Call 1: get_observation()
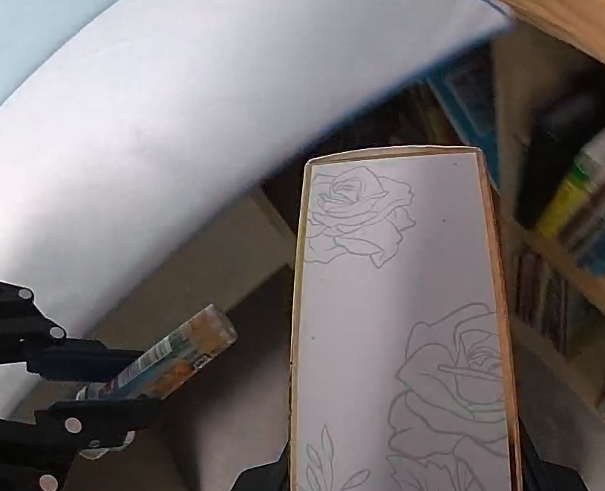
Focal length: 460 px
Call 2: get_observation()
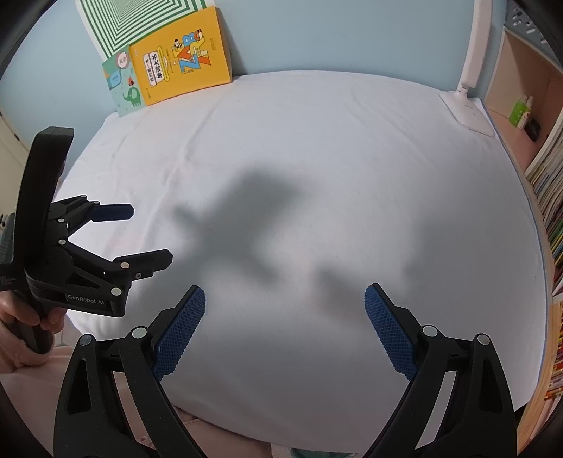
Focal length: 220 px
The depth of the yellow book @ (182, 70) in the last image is 420 mm.
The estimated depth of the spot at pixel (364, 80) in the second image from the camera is 374 mm.
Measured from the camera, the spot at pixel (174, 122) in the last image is 401 mm away.
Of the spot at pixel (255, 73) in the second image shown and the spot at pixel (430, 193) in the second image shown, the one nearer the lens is the spot at pixel (430, 193) in the second image shown.
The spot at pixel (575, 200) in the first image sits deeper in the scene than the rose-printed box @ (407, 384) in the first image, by 373 mm.
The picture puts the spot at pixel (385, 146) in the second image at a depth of 275 mm.
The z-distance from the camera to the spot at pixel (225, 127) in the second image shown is 349 mm.
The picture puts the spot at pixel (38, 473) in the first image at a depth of 119 mm.
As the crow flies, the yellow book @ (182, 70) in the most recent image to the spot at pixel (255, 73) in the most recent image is 207 mm.
